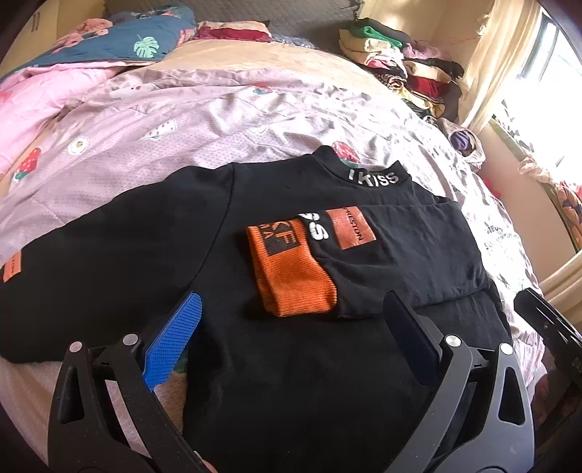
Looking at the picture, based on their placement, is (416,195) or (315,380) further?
(416,195)

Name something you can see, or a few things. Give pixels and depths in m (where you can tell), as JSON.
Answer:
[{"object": "black sweatshirt", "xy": [146, 261], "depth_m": 0.150}, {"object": "small orange tag", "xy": [11, 270]}]

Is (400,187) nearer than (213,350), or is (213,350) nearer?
(213,350)

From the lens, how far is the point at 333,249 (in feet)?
0.680

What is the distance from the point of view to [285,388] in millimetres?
128

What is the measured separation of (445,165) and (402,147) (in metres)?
0.176

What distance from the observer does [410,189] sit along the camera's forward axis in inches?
12.18

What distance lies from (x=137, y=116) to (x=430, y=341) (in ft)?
1.468

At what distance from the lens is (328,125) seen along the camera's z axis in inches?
14.99

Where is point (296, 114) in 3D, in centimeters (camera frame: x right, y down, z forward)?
(1.0, -22.1, 38.0)

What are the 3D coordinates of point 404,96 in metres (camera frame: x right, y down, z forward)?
(0.822, -0.978, 1.254)

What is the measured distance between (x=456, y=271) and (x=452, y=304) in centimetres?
5.4

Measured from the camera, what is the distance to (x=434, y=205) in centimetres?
30.3

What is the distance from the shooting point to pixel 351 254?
8.22 inches

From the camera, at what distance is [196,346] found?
0.133 m

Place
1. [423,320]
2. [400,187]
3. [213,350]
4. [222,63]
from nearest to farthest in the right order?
[423,320]
[213,350]
[400,187]
[222,63]

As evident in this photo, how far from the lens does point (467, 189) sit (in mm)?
424

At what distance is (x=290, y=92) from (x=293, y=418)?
0.553 metres
